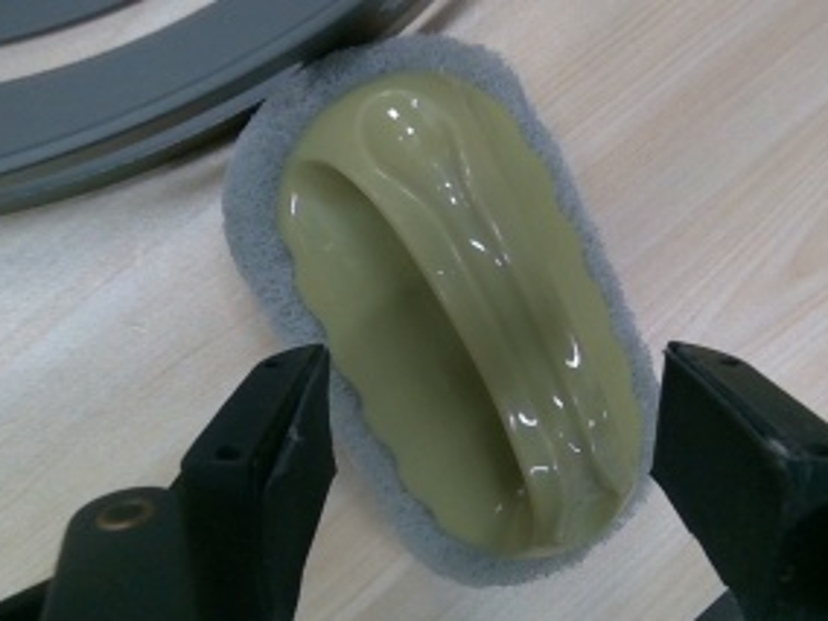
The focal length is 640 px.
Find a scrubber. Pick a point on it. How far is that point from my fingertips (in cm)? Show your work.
Where the fingertips would meet: at (488, 392), depth ≈ 11.4 cm
Scrubber: at (418, 255), depth ≈ 11.2 cm
Forward = object depth − fingertip depth = 11.2 − 11.4 = -0.2 cm
Right of the fingertips ≈ -1.3 cm
Down from the fingertips ≈ -2.4 cm
Total distance = √(forward² + right² + down²) = √((-0.2)² + (-1.3)² + (-2.4)²) = 2.7 cm
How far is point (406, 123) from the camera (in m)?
0.117
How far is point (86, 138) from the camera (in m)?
0.111
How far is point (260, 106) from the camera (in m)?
0.140
